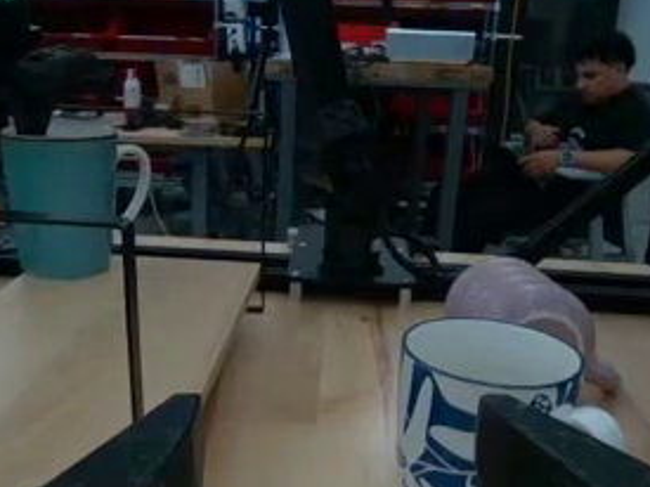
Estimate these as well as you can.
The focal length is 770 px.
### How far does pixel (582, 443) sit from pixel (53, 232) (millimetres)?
Roughly 591 millimetres in a straight line.

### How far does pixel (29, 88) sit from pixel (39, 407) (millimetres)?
Roughly 268 millimetres in a straight line.

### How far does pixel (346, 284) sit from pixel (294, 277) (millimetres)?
Roughly 52 millimetres in a straight line.

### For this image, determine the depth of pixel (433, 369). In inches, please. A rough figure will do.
Depth: 13 inches.

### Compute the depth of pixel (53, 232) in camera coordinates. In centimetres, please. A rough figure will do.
Pixel (53, 232) sits about 62 centimetres away.

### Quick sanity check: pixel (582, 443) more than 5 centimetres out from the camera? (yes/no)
yes

